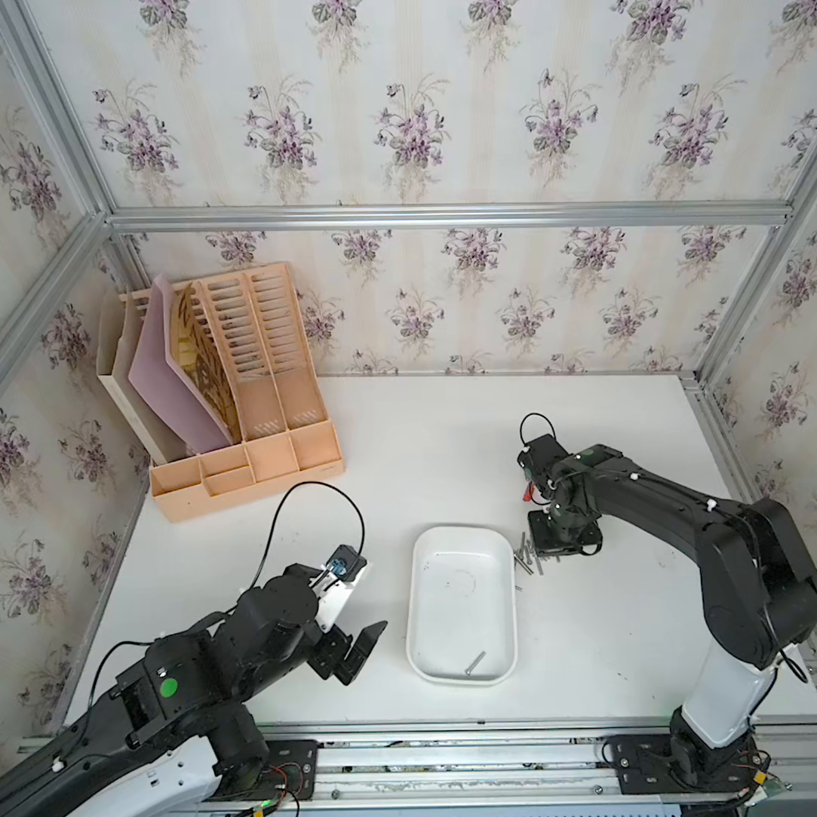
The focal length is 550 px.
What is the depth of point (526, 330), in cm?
119.9
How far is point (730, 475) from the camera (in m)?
1.092
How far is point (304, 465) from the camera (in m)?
1.038
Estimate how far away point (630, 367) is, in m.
1.270
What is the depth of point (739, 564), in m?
0.485
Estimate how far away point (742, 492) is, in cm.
106.8
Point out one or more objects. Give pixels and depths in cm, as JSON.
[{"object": "pink folder", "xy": [191, 422], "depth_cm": 93.5}, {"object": "aluminium mounting rail", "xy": [415, 770], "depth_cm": 76.0}, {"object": "beige desk file organizer", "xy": [244, 336], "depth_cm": 112.0}]
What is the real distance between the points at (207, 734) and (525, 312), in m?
0.920
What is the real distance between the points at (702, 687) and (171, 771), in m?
0.591
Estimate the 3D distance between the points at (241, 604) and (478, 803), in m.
0.471
